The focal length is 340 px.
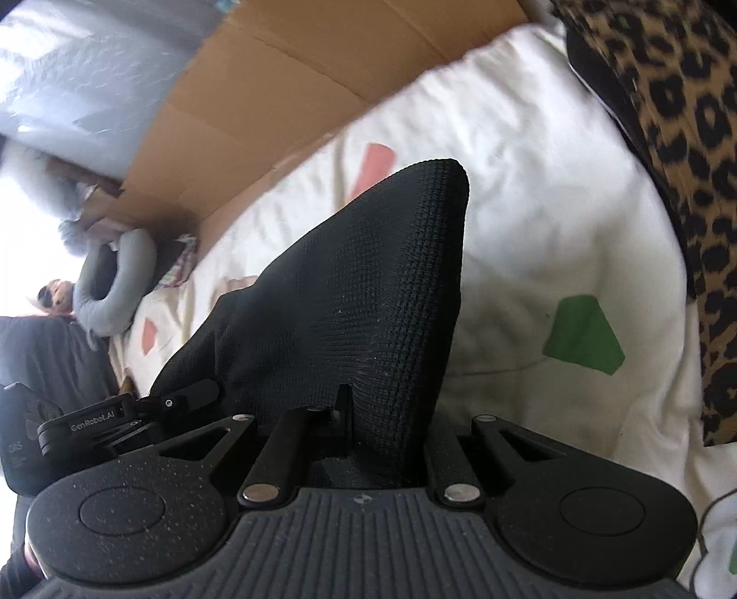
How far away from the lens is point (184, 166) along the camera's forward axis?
53.6 centimetres

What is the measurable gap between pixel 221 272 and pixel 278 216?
145 millimetres

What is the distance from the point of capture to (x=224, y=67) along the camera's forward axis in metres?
0.31

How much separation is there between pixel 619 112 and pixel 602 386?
168 mm

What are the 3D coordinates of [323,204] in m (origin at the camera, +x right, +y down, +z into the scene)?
(-0.046, -0.120, 0.362)

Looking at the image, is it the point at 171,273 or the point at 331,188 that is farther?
the point at 171,273

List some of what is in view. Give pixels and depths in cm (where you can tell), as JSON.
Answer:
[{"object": "leopard-print garment", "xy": [682, 152]}, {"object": "grey curved pillow", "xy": [111, 281], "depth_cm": 67.6}]

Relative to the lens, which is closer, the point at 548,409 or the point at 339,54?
the point at 548,409

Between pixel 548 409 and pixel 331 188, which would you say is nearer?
pixel 548 409

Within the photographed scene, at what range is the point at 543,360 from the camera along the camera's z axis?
0.591 feet

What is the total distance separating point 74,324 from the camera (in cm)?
68.8

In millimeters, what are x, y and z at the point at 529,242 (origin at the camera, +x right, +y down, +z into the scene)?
(105, -46, 200)

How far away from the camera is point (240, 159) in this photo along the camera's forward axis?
0.52m

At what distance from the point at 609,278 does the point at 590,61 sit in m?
0.15

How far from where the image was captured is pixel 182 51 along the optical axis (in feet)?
1.07

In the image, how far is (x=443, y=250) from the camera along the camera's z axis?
0.320 ft

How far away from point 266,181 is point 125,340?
519mm

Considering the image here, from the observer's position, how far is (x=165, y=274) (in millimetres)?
667
